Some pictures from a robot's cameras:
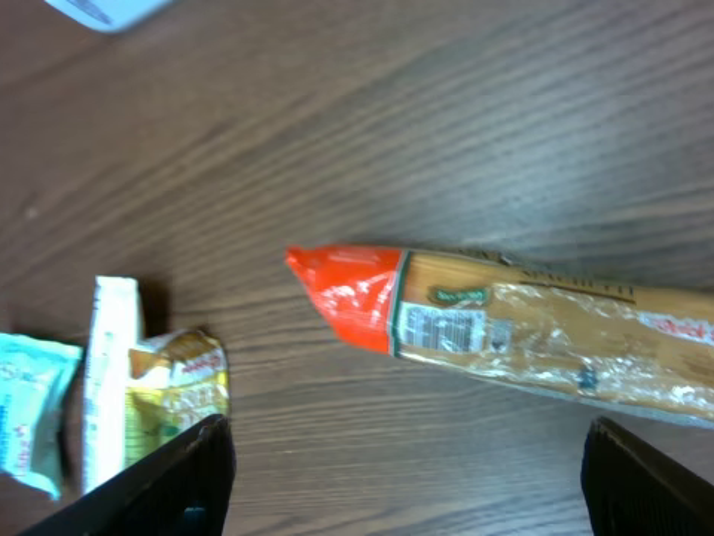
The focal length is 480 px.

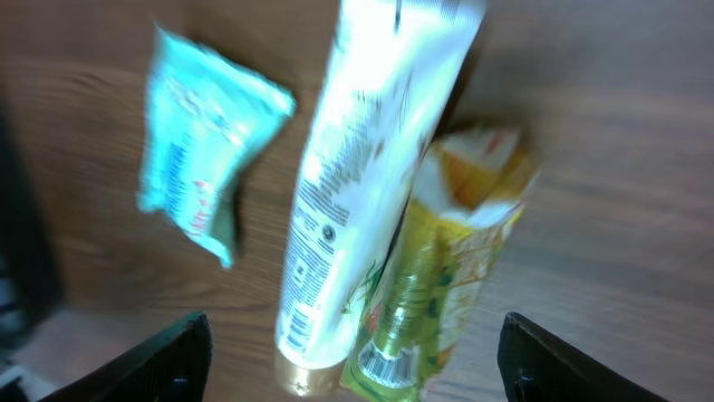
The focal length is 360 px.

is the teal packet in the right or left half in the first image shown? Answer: left
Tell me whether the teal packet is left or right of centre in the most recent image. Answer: left
